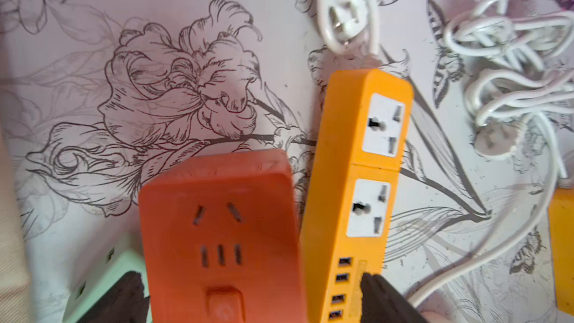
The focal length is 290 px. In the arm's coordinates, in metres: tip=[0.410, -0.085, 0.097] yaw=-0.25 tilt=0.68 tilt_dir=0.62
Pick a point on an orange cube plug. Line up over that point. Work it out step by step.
Orange cube plug: pixel (222, 244)
Where the gripper would land: (250, 283)
Gap right in the picture ≈ -0.008 m
Gap up in the picture ≈ 0.012 m
Picture right, in the arm's axes = (cos(yaw), sin(yaw)) = (cos(-0.25), sin(-0.25)) = (0.969, -0.247)
Picture up, in the arm's axes = (-sin(yaw), cos(yaw)) = (0.247, 0.969)
Move = gap right × picture right + gap up × picture up = -0.008 × (0.969, -0.247) + 0.012 × (0.247, 0.969) = (-0.005, 0.014) m
Goal = tip + move = (0.410, -0.085) + (-0.005, 0.014) = (0.405, -0.071) m
Distance to move = √((-0.005)² + 0.014²) = 0.015 m
Lined up before moving (within 0.02 m)? 0.015 < 0.02, so yes
